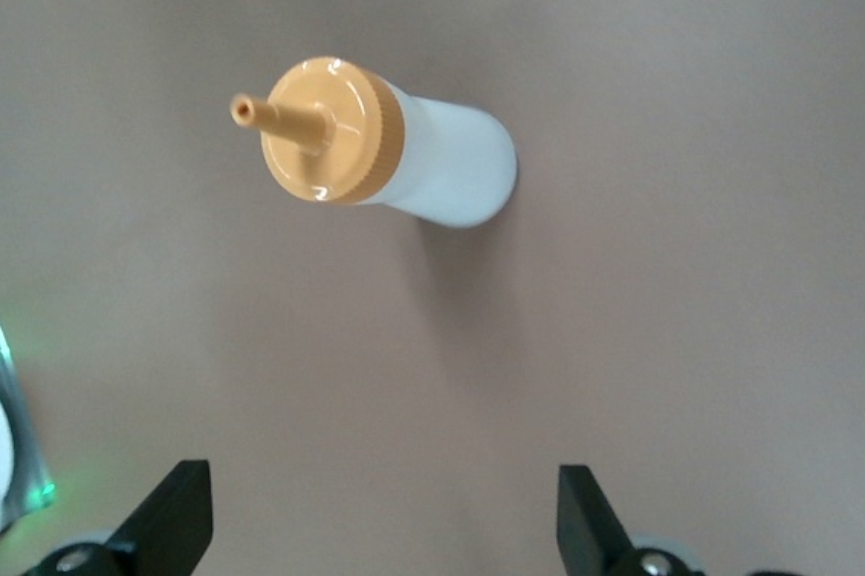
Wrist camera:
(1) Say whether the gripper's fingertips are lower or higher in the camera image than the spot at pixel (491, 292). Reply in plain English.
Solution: The gripper's fingertips are lower in the camera image.
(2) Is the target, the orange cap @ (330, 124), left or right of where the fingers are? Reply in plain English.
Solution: Measured against the claw, the orange cap @ (330, 124) lies left.
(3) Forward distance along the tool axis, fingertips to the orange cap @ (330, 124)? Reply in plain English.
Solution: For the fingertips to be even with the orange cap @ (330, 124), the arm must advance 5.9 centimeters.
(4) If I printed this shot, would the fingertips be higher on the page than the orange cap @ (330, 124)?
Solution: No.
